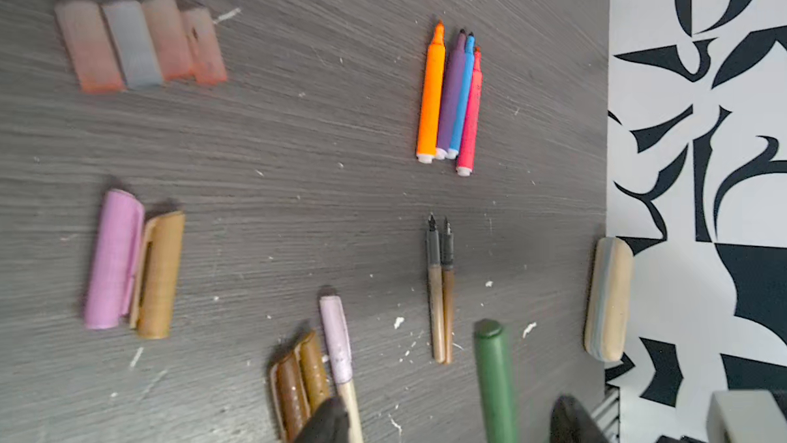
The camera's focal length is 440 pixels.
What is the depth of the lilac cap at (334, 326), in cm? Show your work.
Actual size ≈ 5.9 cm
Opposite edges: (329, 295), (345, 383)
Apparent size = √((345 − 329)² + (383 − 295)²) = 89 px
Distance from the camera = focal length × actual size / apparent size = 440 × 5.9 / 89 = 29.2 cm
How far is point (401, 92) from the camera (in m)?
0.37
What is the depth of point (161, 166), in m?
0.23
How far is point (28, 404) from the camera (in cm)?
18.5
